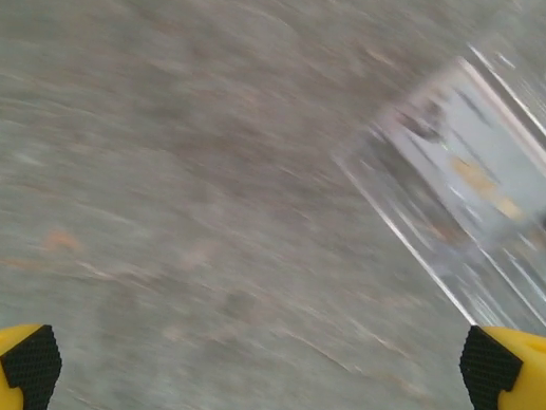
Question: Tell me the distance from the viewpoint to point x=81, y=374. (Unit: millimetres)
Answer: 216 mm

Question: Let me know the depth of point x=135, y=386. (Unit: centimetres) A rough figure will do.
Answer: 22 cm

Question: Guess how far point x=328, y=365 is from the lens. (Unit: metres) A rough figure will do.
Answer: 0.25 m

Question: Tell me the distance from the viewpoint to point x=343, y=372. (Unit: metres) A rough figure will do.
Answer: 0.25 m

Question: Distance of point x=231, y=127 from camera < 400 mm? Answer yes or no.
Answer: yes

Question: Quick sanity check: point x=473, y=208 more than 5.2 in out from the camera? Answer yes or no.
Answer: yes

